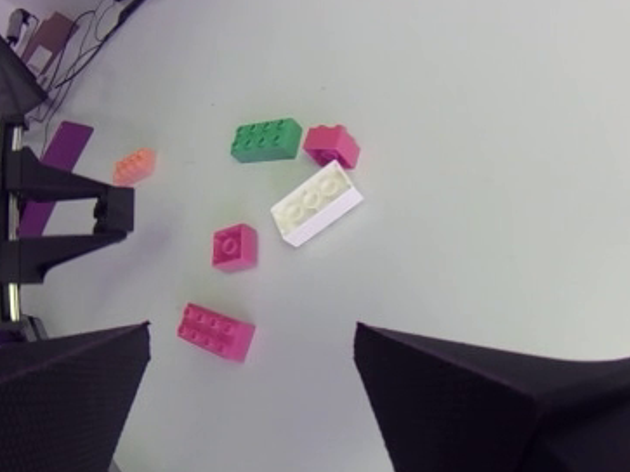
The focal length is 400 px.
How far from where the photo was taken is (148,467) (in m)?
0.296

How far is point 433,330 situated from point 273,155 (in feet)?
0.661

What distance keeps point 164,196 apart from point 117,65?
47.8cm

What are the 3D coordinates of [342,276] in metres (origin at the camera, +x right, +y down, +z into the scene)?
(0.020, 0.028, 0.277)

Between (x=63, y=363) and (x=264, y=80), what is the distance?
0.389m

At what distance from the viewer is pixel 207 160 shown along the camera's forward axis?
40.2 cm

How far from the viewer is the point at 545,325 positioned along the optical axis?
0.650 ft

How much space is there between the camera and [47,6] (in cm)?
151.9

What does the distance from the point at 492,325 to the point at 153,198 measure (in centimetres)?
37.7

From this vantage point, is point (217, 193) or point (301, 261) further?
point (217, 193)

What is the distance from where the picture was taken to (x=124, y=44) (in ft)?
2.394

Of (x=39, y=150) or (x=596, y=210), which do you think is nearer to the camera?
(x=596, y=210)

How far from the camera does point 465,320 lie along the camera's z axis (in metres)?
0.224

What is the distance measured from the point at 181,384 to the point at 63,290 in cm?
30.2

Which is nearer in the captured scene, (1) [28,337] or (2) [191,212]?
(2) [191,212]

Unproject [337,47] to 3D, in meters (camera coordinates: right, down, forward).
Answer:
(0.027, -0.186, 0.363)

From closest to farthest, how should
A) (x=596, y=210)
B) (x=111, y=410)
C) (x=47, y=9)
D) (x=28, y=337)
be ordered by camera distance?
(x=111, y=410), (x=596, y=210), (x=28, y=337), (x=47, y=9)

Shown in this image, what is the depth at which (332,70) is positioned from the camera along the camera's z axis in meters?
0.354

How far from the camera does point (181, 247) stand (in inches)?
14.72

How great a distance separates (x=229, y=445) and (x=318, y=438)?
7.7 centimetres

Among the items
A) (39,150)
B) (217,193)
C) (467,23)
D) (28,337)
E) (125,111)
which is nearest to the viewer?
(467,23)

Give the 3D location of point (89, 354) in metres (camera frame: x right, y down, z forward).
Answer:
(-0.049, 0.027, 0.074)

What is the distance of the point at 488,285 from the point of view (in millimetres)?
225
